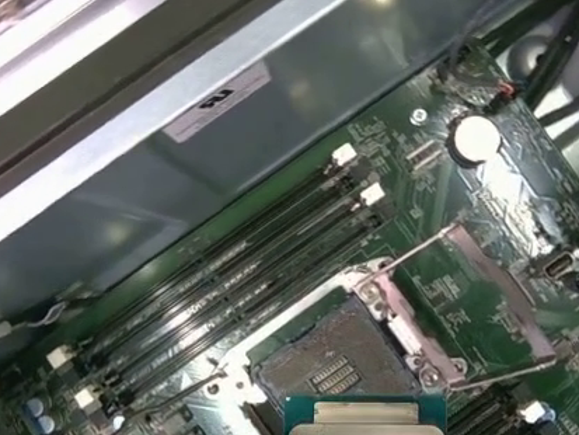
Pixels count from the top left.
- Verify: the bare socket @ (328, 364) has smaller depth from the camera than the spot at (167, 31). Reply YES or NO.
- NO
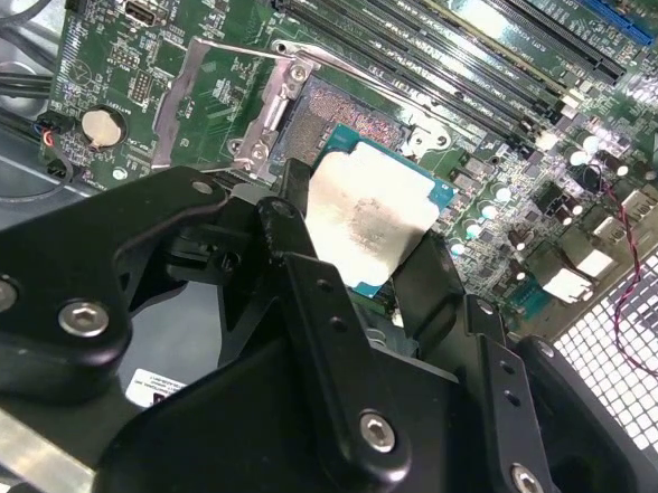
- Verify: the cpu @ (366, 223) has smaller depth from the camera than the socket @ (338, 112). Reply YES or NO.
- YES
